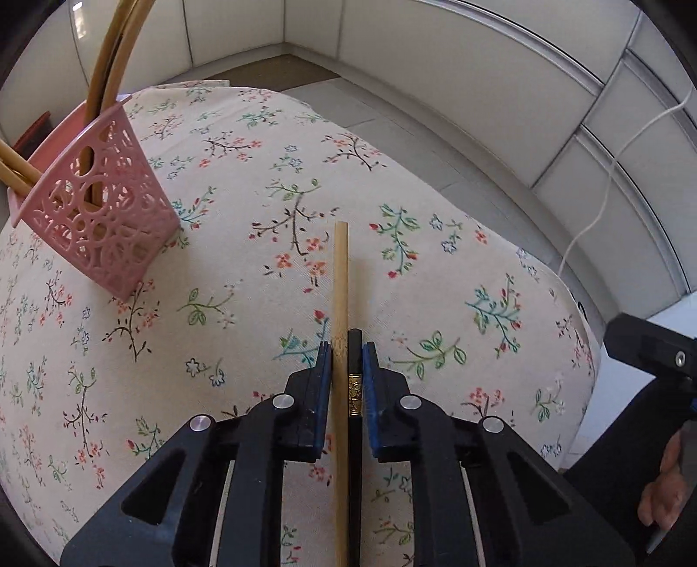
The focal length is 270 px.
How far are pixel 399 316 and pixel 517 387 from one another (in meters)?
0.086

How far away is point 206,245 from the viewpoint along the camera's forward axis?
0.478 feet

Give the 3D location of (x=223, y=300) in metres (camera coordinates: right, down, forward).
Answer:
(-0.067, 0.008, 0.133)

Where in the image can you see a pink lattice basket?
[100, 209]

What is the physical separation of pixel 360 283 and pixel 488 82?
0.570 meters

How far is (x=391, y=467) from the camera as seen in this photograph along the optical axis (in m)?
0.108

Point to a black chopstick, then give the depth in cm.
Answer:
(354, 345), 12.1 cm

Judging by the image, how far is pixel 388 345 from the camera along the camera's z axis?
0.133m

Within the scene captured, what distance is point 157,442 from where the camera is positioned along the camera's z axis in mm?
96

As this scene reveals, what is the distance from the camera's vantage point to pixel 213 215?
0.155m

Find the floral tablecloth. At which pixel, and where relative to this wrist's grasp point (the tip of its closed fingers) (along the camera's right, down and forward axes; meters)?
(436,271), offset (0.052, -0.043, 0.023)

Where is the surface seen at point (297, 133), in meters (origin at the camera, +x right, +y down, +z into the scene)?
(-0.043, -0.126, 0.195)

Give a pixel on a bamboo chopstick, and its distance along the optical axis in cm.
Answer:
[340,279], 13.0 cm

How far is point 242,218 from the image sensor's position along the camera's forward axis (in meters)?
0.156

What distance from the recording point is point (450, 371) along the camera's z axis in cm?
13.0

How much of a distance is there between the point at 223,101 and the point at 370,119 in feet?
1.725

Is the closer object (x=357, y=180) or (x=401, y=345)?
(x=401, y=345)

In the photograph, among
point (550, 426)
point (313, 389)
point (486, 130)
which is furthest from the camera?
point (486, 130)

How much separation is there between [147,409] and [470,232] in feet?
0.743

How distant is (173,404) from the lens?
0.351 ft

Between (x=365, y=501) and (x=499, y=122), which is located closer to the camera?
(x=365, y=501)
